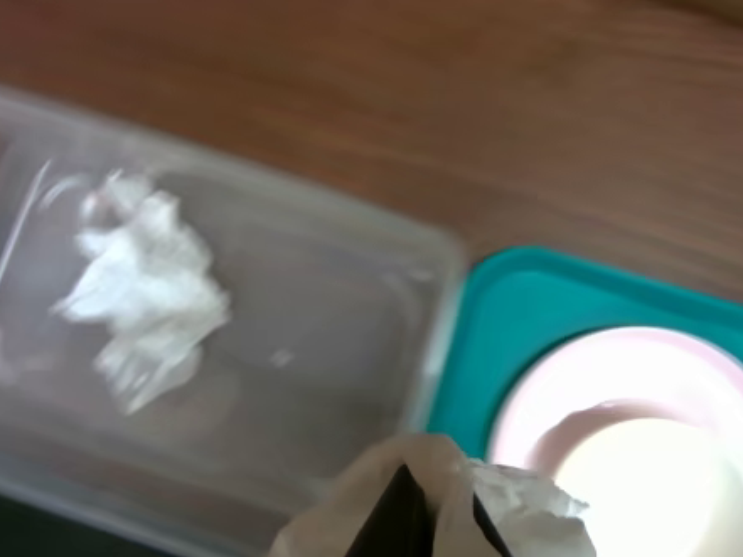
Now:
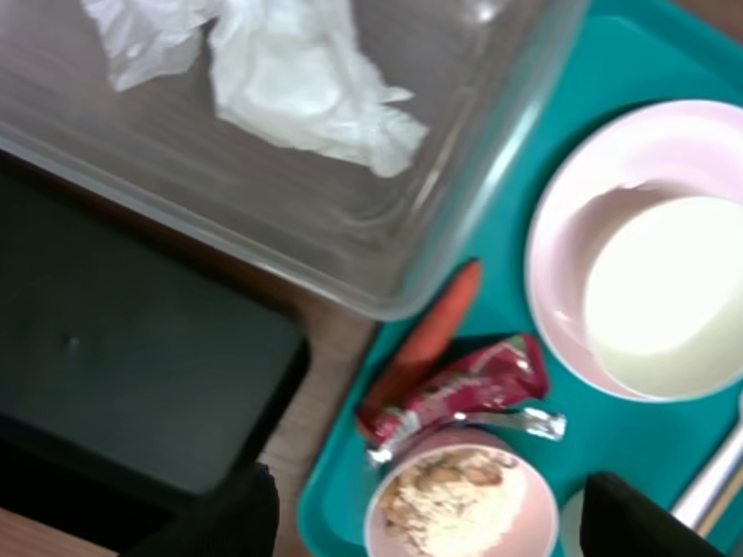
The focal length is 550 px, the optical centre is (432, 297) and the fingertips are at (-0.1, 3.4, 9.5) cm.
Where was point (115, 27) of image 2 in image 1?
[121, 371]
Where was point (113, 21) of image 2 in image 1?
[120, 367]
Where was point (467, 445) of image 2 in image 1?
out of view
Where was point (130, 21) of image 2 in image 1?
[135, 362]
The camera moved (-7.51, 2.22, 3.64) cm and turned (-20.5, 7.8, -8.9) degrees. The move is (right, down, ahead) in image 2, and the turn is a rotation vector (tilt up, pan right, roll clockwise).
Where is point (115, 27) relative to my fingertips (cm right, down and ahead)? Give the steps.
Same point in image 1: (121, 371)
Lens distortion: small
Corrected for the turn = (121, 371) rotated by (20.5, -7.8, 8.9) degrees = (7, 107)
Disparity in x = 7 - 115 = -108 px
Pixels from centre = 7 - 432 = -425 px
Depth = (focal length · move right - pixels from centre · move ahead) / disparity = (550 · (-7.51) - (-425) · 3.64) / (-108) = (-4130.5 - (-1547)) / (-108) = -2583.5 / (-108) = 23.9 cm
Right of the camera ≈ -14.0 cm
Down from the camera ≈ -11.9 cm
From the fingertips = (right, down, depth) - fingertips = (-14.0, -11.9, 23.9) - (-0.1, 3.4, 9.5) = (-13.9, -15.3, 14.4) cm
If I closed now, would that point be between the fingertips? no
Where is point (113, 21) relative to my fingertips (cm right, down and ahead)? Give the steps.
Same point in image 1: (120, 367)
Lens distortion: small
Corrected for the turn = (120, 367) rotated by (20.5, -7.8, 8.9) degrees = (5, 102)
Disparity in x = 5 - 113 = -108 px
Pixels from centre = 5 - 432 = -427 px
Depth = (focal length · move right - pixels from centre · move ahead) / disparity = (550 · (-7.51) - (-427) · 3.64) / (-108) = (-4130.5 - (-1554.28)) / (-108) = -2576.22 / (-108) = 23.9 cm
Right of the camera ≈ -14.1 cm
Down from the camera ≈ -12.2 cm
From the fingertips = (right, down, depth) - fingertips = (-14.1, -12.2, 23.9) - (-0.1, 3.4, 9.5) = (-14.0, -15.6, 14.4) cm
If I closed now, would that point be between the fingertips? no
